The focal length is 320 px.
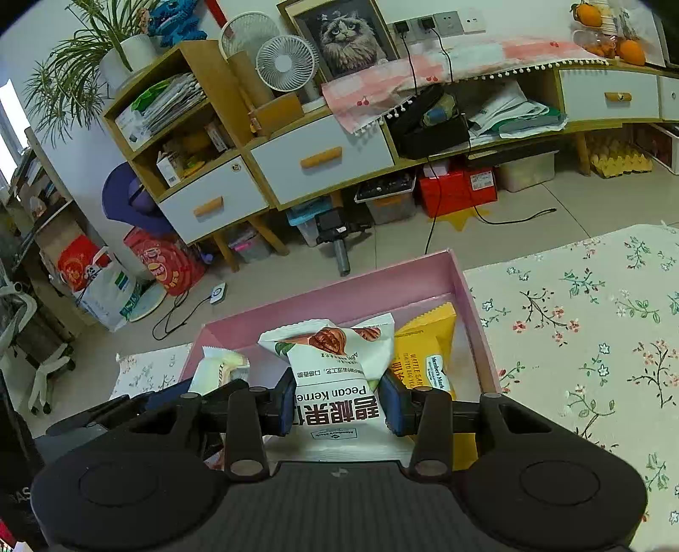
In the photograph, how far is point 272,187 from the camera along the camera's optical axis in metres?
0.878

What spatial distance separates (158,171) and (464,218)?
1016 mm

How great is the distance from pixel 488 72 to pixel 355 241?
25.81 inches

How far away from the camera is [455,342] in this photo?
8.88 inches

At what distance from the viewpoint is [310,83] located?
0.807 metres

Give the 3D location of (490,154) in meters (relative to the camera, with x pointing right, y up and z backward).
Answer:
(0.416, 0.404, -0.738)

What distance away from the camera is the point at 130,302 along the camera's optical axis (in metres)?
1.352

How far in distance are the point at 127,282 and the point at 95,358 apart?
17.90 inches

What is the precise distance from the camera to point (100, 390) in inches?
41.17

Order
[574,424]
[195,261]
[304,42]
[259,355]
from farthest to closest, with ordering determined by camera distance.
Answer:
[195,261], [304,42], [259,355], [574,424]

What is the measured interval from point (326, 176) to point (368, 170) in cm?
11.9

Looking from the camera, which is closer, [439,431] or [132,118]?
[439,431]

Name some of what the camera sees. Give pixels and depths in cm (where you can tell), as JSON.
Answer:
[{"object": "yellow packet", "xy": [425, 357]}, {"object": "pecan kernel packet", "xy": [335, 374], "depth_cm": 11.9}]

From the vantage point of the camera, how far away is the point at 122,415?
170 mm

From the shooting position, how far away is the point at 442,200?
2.840 feet

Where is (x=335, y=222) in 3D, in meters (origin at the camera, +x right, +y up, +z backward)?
(-0.017, 0.213, -0.855)

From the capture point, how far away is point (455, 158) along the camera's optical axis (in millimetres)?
818

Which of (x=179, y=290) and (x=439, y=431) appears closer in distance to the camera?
(x=439, y=431)
